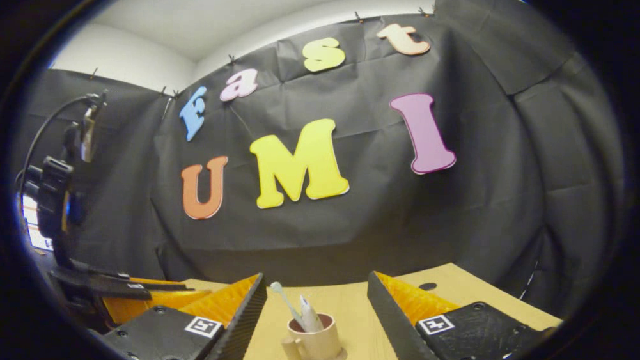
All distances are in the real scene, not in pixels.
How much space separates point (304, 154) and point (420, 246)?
0.515 metres

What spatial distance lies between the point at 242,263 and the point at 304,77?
932 mm

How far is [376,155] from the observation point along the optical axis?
62.2 centimetres

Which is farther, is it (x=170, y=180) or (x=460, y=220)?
(x=170, y=180)

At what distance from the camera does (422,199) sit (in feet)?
1.787

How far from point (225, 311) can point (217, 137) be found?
38.34 inches

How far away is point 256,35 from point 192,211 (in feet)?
8.308

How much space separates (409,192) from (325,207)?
0.261m

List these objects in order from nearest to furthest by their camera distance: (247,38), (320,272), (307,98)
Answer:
(320,272) < (307,98) < (247,38)

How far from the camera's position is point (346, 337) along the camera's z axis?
282mm

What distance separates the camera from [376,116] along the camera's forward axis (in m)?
0.664

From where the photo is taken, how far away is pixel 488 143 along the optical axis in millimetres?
480

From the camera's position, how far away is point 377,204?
580mm

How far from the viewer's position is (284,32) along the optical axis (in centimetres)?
170.9

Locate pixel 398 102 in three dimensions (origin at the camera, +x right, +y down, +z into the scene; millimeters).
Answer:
(265, -298, 615)

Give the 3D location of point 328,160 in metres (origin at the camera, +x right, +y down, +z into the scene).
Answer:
(0.027, -0.072, 0.676)

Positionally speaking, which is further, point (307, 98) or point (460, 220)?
point (307, 98)

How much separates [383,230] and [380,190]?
0.135m

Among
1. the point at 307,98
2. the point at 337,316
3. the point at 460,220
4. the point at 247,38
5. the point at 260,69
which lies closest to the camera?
the point at 337,316

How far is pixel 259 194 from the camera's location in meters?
0.717

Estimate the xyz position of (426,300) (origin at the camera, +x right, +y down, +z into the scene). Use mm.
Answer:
(62, 78, 86)

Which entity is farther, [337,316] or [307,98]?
[307,98]

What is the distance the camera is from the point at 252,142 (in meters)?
0.807
